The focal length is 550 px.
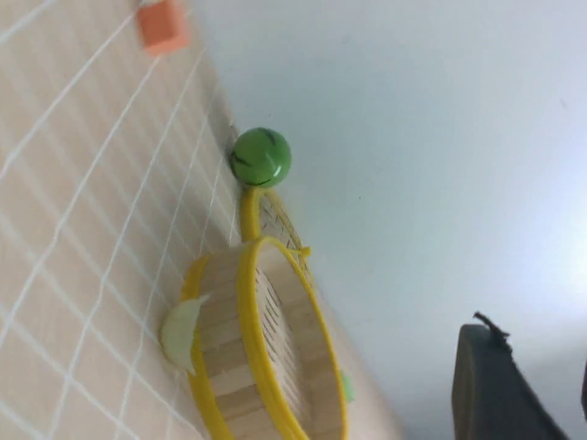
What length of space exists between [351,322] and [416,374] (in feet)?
0.618

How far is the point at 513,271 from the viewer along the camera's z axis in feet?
2.813

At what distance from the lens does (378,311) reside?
91.5 cm

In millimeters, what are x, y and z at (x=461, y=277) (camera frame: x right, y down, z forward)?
(268, 92, 868)

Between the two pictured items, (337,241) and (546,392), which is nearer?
(337,241)

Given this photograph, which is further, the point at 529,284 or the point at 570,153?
the point at 529,284

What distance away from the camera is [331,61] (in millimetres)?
691

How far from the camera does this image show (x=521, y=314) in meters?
0.909

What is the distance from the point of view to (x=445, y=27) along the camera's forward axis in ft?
2.158

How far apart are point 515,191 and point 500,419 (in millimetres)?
759

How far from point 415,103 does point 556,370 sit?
23.54 inches

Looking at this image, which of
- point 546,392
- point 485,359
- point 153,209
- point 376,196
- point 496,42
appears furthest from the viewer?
point 546,392

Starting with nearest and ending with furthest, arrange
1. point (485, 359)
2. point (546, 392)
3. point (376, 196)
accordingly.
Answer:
1. point (485, 359)
2. point (376, 196)
3. point (546, 392)

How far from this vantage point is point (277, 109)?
0.729 meters

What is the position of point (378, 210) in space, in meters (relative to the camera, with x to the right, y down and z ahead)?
(0.125, -0.014, 0.805)

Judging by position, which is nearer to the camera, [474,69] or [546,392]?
[474,69]

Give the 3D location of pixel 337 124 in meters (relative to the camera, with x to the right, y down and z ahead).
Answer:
(0.059, -0.127, 0.736)

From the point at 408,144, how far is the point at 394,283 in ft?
0.805

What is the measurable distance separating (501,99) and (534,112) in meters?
0.050

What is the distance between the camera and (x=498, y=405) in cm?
8.0

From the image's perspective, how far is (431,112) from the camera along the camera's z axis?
718 mm

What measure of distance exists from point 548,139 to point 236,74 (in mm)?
422

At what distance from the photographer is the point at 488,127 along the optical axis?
72.3 cm
